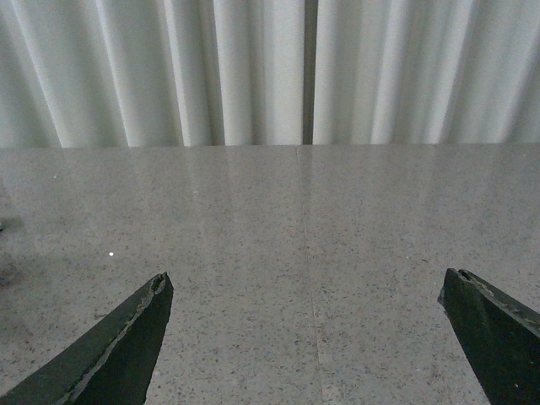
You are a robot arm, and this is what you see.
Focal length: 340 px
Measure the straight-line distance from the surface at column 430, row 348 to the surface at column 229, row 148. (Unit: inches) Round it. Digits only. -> 19
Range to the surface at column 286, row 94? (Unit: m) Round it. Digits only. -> 0.63
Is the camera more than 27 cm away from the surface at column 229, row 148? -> Yes
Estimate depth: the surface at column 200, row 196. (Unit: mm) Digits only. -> 481
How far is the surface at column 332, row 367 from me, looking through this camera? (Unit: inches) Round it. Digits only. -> 10
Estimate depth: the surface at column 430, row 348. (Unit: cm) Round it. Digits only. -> 27
